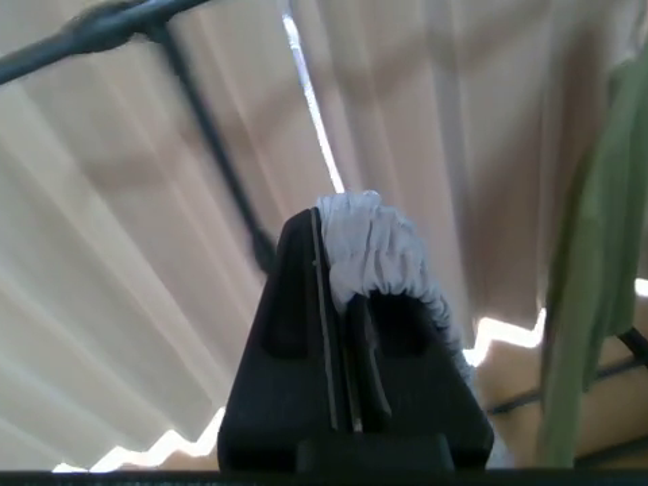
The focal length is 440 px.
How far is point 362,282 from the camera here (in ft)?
0.302

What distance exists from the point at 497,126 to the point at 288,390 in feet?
2.932

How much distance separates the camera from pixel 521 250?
1.081 metres

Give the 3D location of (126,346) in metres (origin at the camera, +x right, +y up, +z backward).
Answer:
(-0.470, -0.245, -1.012)

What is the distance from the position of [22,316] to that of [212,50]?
0.676 meters

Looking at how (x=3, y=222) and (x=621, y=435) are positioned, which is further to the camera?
(x=621, y=435)

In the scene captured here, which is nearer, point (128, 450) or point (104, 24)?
point (104, 24)

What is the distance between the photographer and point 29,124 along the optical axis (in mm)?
644

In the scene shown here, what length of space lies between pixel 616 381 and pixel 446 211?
25.83 inches

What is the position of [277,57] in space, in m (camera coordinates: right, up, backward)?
(-0.073, 0.287, -0.676)

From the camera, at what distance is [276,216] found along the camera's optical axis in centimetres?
90.4

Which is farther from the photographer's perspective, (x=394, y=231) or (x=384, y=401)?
(x=394, y=231)

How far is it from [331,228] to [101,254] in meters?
0.865

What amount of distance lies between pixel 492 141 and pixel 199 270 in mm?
652

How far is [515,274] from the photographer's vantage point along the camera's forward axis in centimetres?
113.1

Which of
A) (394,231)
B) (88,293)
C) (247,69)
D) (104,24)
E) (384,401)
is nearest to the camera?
(384,401)

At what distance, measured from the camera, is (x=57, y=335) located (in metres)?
0.930

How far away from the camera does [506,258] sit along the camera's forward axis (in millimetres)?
1088

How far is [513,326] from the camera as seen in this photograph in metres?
1.265

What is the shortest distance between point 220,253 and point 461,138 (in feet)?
1.728

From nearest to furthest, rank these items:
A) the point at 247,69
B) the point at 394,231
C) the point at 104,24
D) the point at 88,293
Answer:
the point at 394,231, the point at 104,24, the point at 247,69, the point at 88,293

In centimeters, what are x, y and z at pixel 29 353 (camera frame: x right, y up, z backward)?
(-66.7, -24.9, -94.4)

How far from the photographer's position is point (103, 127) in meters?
0.691
